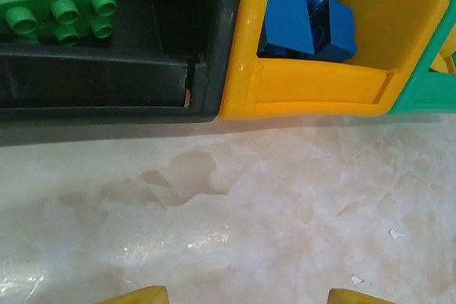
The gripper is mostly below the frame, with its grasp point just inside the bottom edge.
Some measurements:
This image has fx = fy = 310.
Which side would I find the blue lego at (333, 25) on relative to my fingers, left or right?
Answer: Right, I think.
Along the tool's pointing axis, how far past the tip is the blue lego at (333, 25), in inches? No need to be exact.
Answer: I'd say 5 in.
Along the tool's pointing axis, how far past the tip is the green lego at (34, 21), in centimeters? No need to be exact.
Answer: Around 6 cm forward.
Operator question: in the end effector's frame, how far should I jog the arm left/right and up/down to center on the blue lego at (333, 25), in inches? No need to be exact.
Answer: The alignment correction needed for the blue lego at (333, 25) in the end effector's frame is 2 in to the right and 3 in up.
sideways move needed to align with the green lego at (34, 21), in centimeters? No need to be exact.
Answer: 8 cm to the left.
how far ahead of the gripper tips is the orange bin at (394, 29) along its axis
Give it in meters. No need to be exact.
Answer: 0.13 m.
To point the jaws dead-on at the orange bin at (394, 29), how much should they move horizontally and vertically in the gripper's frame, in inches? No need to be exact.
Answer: Shift 3 in to the right and 3 in up.
